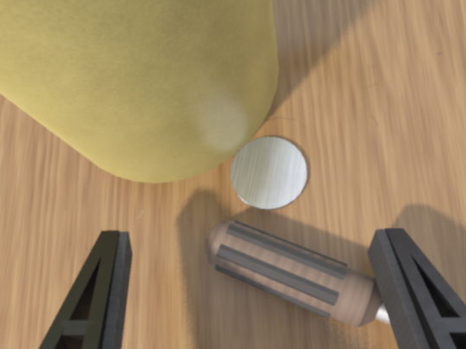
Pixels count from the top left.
forward gap from the fingertips along the tool axis to the coin (meters):
0.028
end effector to the spot at [440, 172] axial (meters):
0.021
gripper tip distance to the screwdriver (meters):
0.014
